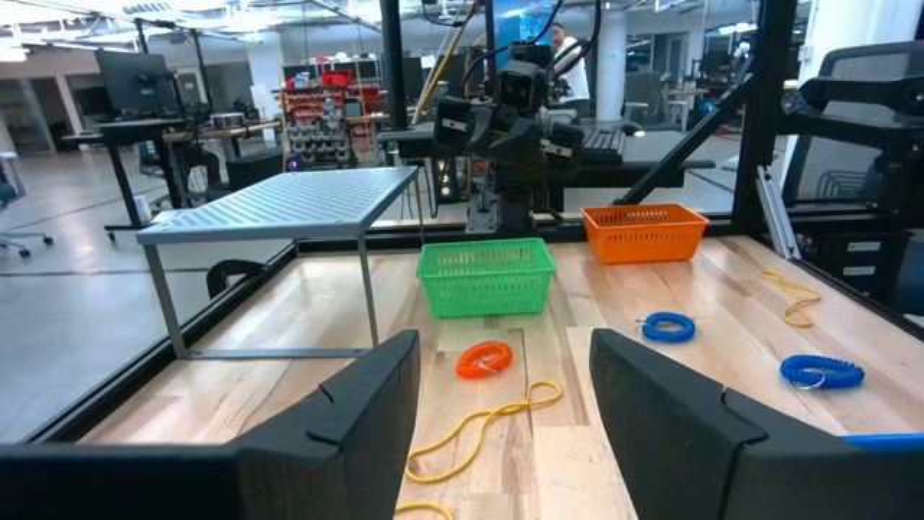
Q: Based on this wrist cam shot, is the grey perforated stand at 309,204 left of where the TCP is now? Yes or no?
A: Yes
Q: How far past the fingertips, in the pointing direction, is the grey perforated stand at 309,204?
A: 15.1 inches
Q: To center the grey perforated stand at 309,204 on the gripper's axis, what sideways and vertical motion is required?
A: 6.9 inches left; 2.0 inches down
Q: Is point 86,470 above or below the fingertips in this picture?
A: Below
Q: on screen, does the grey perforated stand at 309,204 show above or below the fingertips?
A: Above
